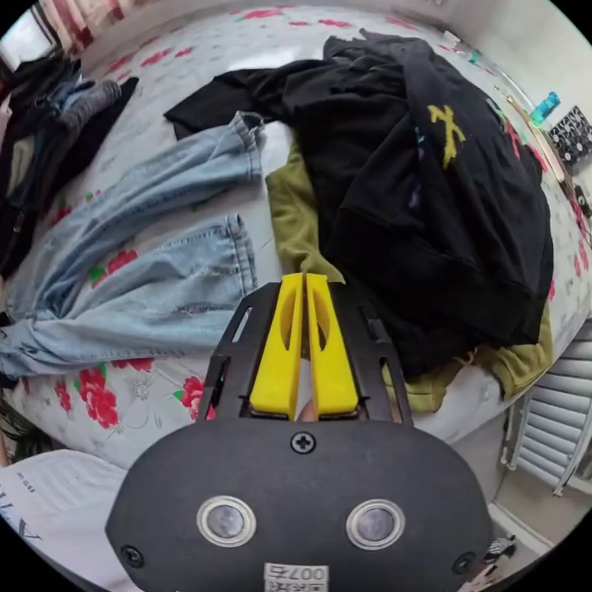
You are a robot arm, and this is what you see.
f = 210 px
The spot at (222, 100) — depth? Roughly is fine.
Approximately 29 centimetres.
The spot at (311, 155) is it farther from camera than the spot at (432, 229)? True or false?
True
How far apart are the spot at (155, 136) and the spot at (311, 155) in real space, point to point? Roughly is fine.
About 35 centimetres, straight-line.
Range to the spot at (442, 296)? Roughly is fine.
Maybe 19 centimetres.
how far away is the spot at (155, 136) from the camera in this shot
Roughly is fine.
It's roughly 30 centimetres from the lens.
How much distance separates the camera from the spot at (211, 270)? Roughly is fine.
27 centimetres or so.
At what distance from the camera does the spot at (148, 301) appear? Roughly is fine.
Roughly 27 centimetres.
